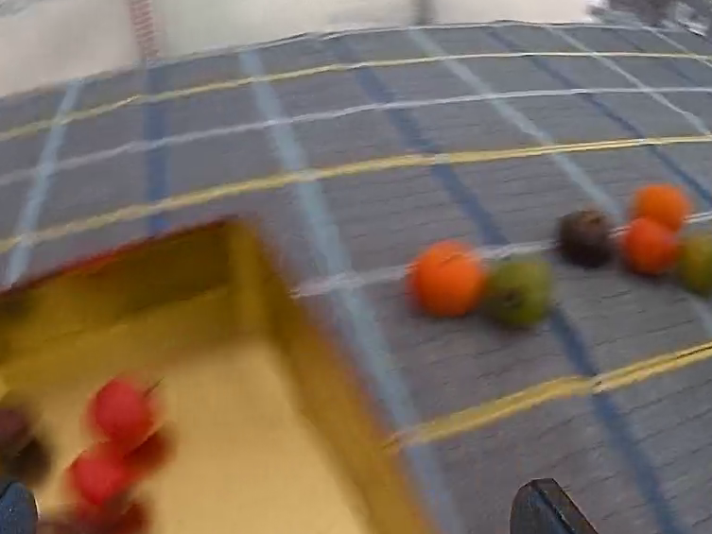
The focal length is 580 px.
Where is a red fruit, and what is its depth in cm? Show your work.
Position in the image: (124, 417)
Edges: (97, 392), (152, 433)
Apparent size = √((152 - 97)² + (433 - 392)²) = 69 px
True size ≈ 3.0 cm
Distance = focal length · true size / apparent size = 580 · 3.0 / 69 = 25.2 cm
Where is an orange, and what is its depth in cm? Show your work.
Position in the image: (444, 281)
Edges: (446, 241), (446, 317)
Apparent size = 317 - 241 = 76 px
True size ≈ 3.9 cm
Distance = focal length · true size / apparent size = 580 · 3.9 / 76 = 29.8 cm
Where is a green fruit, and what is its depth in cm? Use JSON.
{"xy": [517, 289], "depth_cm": 26.8}
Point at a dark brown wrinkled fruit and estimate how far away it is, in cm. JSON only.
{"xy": [586, 242], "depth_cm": 30.1}
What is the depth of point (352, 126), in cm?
45.8
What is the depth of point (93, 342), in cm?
30.7
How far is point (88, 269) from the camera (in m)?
0.285
